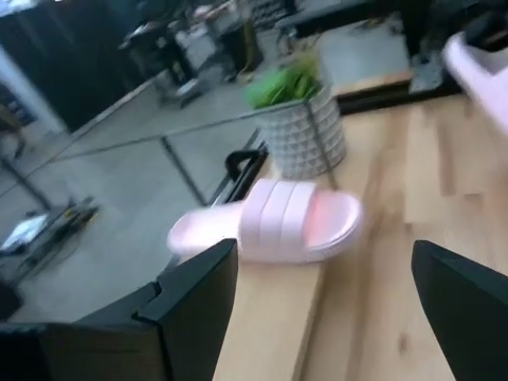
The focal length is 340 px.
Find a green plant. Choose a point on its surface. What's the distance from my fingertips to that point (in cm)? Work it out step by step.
Where the fingertips would meet: at (327, 253), depth: about 11.0 cm
Green plant: at (290, 84), depth: about 52.6 cm
Ahead = object depth - fingertip depth = 52.6 - 11.0 = 41.6 cm
Right of the fingertips: about -1.7 cm
Down from the fingertips: about -18.8 cm
Total distance = sqrt(ahead^2 + right^2 + down^2) = sqrt(41.6^2 + (-1.7)^2 + (-18.8)^2) = 45.7 cm
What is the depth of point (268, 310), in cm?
34.6
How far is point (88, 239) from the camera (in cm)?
256.6
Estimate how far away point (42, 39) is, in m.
4.282
